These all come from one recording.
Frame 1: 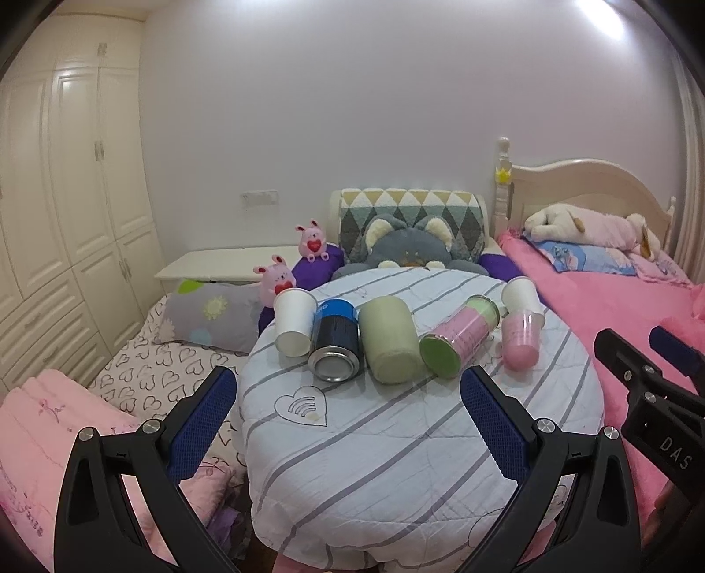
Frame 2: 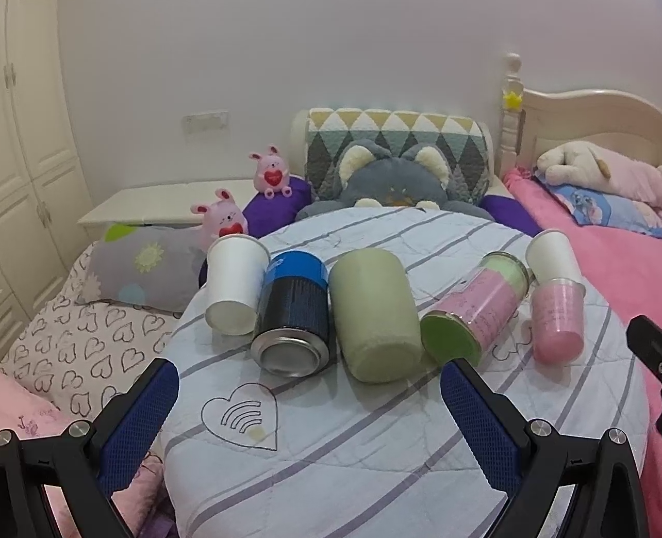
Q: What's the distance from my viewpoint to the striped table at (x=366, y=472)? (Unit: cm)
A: Approx. 19.1 cm.
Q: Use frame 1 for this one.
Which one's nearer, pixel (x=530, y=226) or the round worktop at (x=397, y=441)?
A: The round worktop at (x=397, y=441).
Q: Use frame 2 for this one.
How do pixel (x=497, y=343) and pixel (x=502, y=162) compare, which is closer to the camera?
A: Pixel (x=497, y=343).
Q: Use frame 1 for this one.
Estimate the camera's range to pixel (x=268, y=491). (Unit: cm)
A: Approx. 22.9 cm.
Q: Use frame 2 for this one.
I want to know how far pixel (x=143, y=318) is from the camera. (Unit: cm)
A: Approx. 90.0 cm.
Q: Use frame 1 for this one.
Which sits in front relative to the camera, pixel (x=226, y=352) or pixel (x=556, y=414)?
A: Pixel (x=556, y=414).
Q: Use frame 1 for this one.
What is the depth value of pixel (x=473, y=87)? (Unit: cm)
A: Approx. 91.8 cm.
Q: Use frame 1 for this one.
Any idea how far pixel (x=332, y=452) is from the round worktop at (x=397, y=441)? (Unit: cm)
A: Approx. 6.9 cm.
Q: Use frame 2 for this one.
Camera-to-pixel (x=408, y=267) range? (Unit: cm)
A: Approx. 39.5 cm.
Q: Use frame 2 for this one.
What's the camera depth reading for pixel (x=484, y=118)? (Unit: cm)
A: Approx. 106.3 cm.
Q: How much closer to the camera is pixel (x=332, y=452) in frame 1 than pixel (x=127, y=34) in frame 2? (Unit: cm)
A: 69.9 cm.
